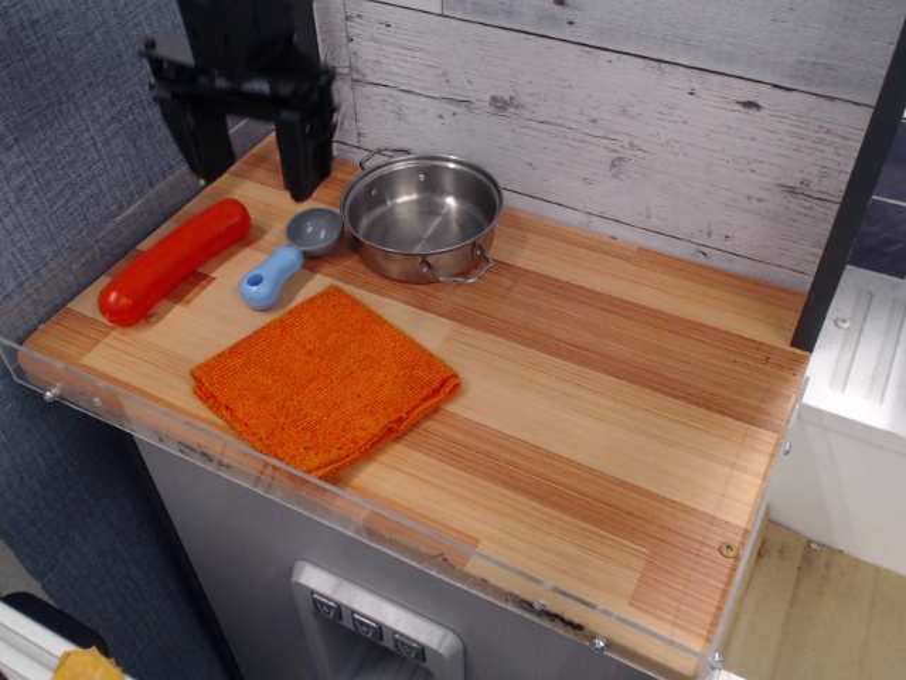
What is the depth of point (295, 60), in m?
0.39
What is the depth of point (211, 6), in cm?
36.0
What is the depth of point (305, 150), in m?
0.39
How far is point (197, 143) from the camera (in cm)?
42.2
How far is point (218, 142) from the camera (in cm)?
43.7
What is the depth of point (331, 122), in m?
0.39
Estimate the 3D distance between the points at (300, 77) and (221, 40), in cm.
3.7
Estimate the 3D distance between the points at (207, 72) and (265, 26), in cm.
3.3
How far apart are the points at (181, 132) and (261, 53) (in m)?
0.06
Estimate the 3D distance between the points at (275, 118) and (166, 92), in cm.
6.0
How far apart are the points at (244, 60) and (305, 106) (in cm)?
3.2
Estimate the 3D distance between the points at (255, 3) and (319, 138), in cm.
6.3
